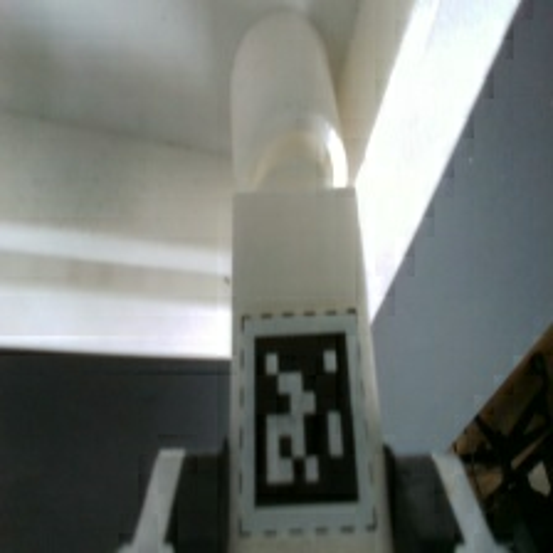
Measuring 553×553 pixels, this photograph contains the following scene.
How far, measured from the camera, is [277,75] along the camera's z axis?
109 millimetres

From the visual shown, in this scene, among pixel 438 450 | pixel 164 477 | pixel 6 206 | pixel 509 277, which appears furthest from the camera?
pixel 438 450

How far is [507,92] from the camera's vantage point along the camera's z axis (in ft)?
0.495

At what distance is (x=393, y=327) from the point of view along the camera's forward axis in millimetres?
221

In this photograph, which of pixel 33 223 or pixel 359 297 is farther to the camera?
pixel 33 223

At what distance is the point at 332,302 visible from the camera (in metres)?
0.083

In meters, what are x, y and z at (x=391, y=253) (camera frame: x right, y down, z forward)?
(0.039, -0.004, 0.137)

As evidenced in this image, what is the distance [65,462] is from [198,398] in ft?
0.304

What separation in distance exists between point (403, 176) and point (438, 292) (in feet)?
0.342

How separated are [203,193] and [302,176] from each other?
41mm

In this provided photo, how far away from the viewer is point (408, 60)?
0.101m

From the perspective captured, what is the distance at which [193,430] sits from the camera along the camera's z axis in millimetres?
249

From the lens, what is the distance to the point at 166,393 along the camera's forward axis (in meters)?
0.223

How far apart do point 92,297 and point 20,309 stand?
0.022 metres

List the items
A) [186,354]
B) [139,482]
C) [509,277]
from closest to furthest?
[186,354], [509,277], [139,482]

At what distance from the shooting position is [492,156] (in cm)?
16.7

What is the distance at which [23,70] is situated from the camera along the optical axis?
0.118m

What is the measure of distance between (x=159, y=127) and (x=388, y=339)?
14.8 cm

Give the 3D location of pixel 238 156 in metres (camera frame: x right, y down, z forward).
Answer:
(-0.012, -0.019, 0.112)

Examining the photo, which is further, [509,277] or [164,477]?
[509,277]

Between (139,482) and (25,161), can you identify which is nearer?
(25,161)

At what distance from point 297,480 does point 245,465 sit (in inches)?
0.40

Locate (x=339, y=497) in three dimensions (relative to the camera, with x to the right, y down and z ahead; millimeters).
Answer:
(11, 24, 75)
